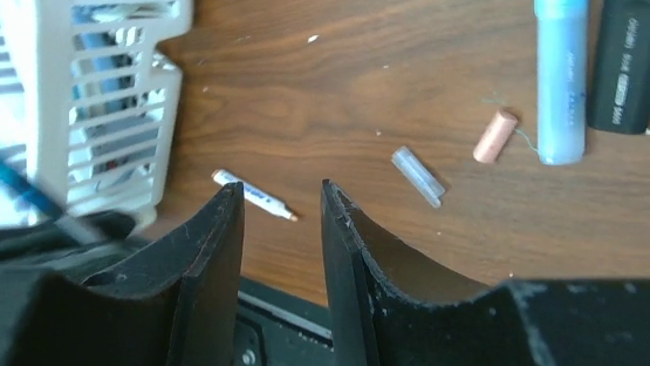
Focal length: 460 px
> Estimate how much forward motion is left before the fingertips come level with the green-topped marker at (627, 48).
Estimated 8.1 centimetres.
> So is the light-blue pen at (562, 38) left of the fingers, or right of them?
Right.
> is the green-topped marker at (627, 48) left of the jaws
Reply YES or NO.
NO
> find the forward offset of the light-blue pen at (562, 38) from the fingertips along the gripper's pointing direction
The light-blue pen at (562, 38) is 9.5 centimetres ahead.
